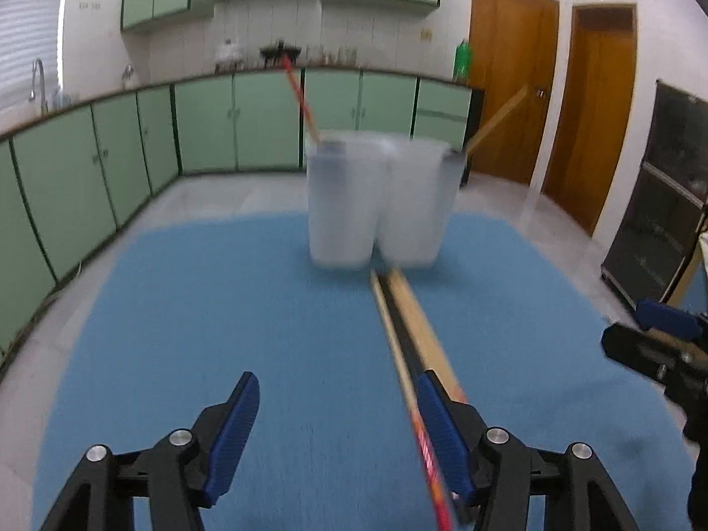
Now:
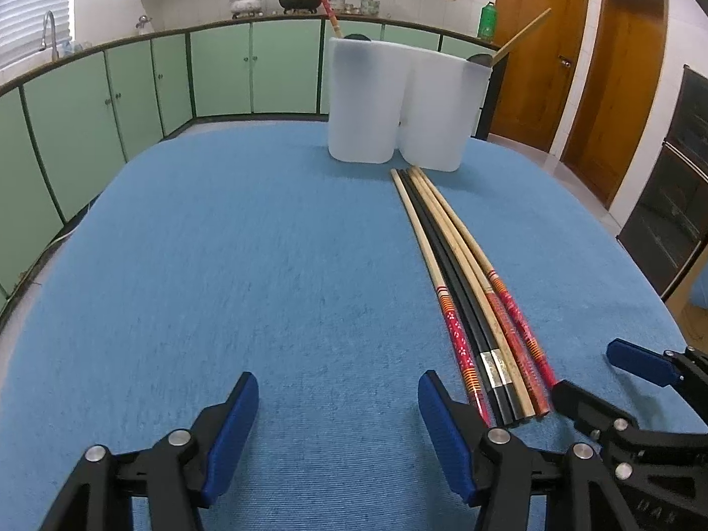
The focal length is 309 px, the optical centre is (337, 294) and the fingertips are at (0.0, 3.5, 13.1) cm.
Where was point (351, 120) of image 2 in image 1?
[330, 227]
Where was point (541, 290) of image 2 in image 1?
[511, 390]
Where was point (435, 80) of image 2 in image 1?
[411, 177]
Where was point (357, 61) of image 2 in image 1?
[333, 170]
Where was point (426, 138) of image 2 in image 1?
[404, 233]
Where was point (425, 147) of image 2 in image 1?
[404, 242]
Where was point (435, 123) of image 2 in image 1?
[412, 219]
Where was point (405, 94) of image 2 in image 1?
[381, 194]
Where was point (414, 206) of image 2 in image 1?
[393, 320]
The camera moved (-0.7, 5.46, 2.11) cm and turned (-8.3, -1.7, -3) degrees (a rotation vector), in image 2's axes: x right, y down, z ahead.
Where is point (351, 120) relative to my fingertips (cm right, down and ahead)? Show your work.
Match in image 1: (330, 227)
Lens distortion: too large to triangulate
Depth ≈ 24.2 cm
Right of the camera ≈ 1.2 cm
Down from the camera ≈ -15.4 cm
From the fingertips = (right, down, depth) − fingertips = (1.2, -15.4, 24.2) − (0.0, 3.5, 13.1) = (1.2, -18.9, 11.1) cm
Between the fingers? no
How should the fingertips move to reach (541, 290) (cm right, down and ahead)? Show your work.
Match in image 1: (511, 390)
Lens distortion: too large to triangulate
Depth ≈ 18.1 cm
Right of the camera ≈ 14.2 cm
Down from the camera ≈ -0.3 cm
From the fingertips = (right, down, depth) − fingertips = (14.2, -0.3, 18.1) − (0.0, 3.5, 13.1) = (14.2, -3.8, 5.0) cm
Between the fingers? no
